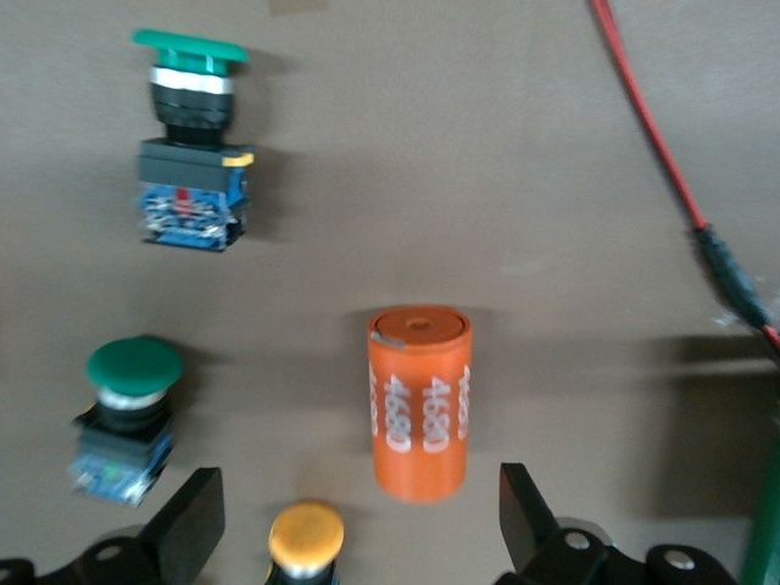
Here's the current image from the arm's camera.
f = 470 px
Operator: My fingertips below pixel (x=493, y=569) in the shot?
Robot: No.
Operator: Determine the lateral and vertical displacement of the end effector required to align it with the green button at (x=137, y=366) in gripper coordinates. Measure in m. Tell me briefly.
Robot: Shift 0.11 m left and 0.03 m up.
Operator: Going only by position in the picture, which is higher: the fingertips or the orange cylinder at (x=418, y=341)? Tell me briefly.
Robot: The orange cylinder at (x=418, y=341) is higher in the picture.
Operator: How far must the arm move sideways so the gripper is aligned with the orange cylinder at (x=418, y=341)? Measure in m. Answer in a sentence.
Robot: The off-center distance of the orange cylinder at (x=418, y=341) from the gripper centerline is 0.02 m right.
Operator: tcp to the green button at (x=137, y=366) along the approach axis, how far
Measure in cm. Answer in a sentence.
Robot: Along the gripper's pointing direction, the green button at (x=137, y=366) lies ahead of the fingertips by 5 cm.
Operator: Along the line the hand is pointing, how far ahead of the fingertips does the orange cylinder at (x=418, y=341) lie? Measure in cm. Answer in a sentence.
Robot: The forward distance from the fingertips along the gripper's pointing direction to the orange cylinder at (x=418, y=341) is 3 cm.
